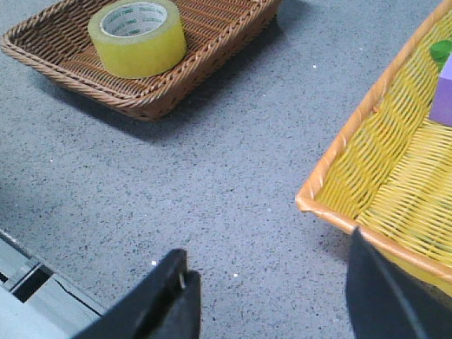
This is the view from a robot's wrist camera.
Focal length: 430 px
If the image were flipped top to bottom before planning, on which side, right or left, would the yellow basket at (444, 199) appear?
right
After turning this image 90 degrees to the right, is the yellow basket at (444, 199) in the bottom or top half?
bottom
